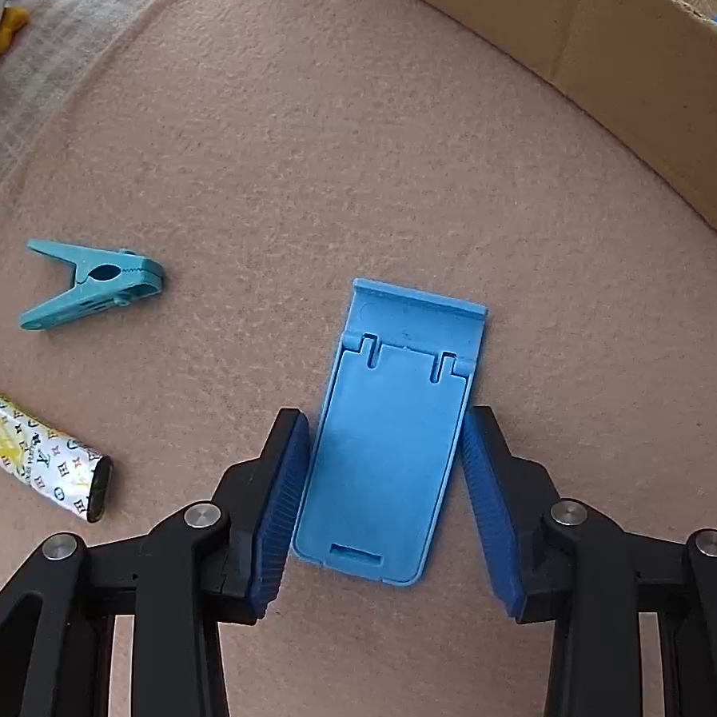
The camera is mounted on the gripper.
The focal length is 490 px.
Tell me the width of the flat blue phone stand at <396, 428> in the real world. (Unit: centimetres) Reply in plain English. The width across the flat blue phone stand at <396, 428> works out to 3.4 centimetres.
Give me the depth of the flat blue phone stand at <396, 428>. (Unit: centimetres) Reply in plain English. The distance from the camera to the flat blue phone stand at <396, 428> is 11.5 centimetres.
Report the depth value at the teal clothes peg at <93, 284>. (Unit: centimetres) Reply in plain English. Looking through the camera, the teal clothes peg at <93, 284> is about 12.0 centimetres away.
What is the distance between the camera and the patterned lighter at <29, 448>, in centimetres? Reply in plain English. The patterned lighter at <29, 448> has a depth from the camera of 11.2 centimetres.
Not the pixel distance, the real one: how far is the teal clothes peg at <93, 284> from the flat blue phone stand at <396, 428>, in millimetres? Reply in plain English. From the teal clothes peg at <93, 284> to the flat blue phone stand at <396, 428> it is 91 millimetres.
